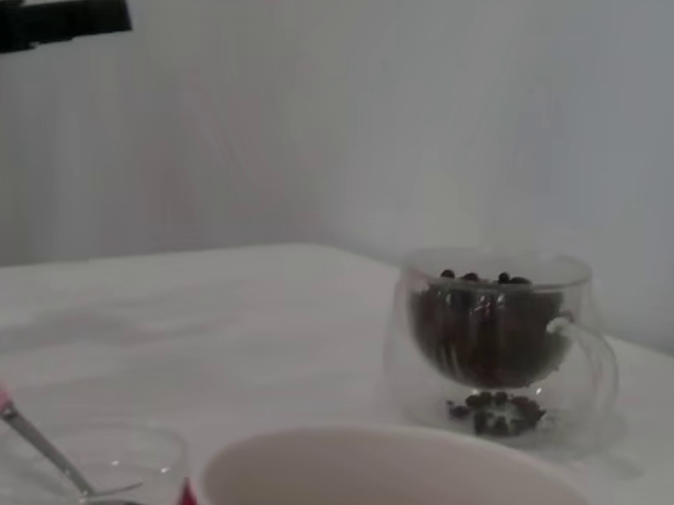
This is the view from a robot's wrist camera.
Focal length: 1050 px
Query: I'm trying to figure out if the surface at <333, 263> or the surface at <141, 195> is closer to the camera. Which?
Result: It's the surface at <333, 263>.
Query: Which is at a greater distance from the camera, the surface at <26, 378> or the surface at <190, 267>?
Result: I'd go with the surface at <190, 267>.
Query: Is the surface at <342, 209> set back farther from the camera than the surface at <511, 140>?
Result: Yes.
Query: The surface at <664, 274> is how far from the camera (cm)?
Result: The camera is 58.5 cm from the surface at <664, 274>.
